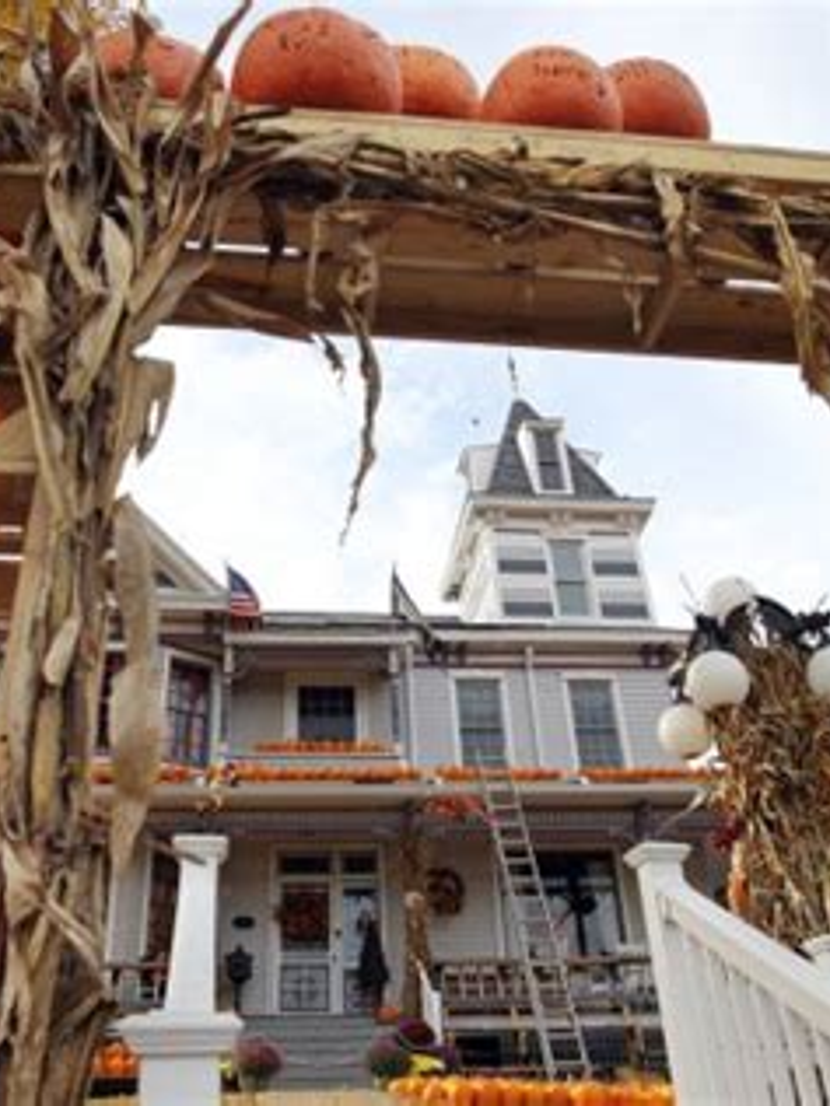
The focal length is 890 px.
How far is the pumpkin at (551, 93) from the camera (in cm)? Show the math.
Edge pixels: (483, 97), (621, 109)
Actual size ≈ 34.1 cm
Size in the image = √((621 - 483)² + (109 - 97)²) = 139 px
Depth = focal length · actual size / size in the image = 890 · 34.1 / 139 = 218.3 cm
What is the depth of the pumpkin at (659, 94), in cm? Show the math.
Edge pixels: (608, 67), (711, 136)
Actual size ≈ 32.3 cm
Size in the image = √((711 - 608)² + (136 - 67)²) = 124 px
Depth = focal length · actual size / size in the image = 890 · 32.3 / 124 = 231.8 cm
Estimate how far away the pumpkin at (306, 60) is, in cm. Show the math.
Edge pixels: (233, 64), (400, 75)
Actual size ≈ 38.2 cm
Size in the image = √((400 - 233)² + (75 - 64)²) = 167 px
Depth = focal length · actual size / size in the image = 890 · 38.2 / 167 = 203.6 cm
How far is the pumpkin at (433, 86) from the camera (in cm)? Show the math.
Edge pixels: (401, 89), (479, 89)
Actual size ≈ 19.4 cm
Size in the image = 479 - 401 = 78 px
Depth = focal length · actual size / size in the image = 890 · 19.4 / 78 = 221.4 cm
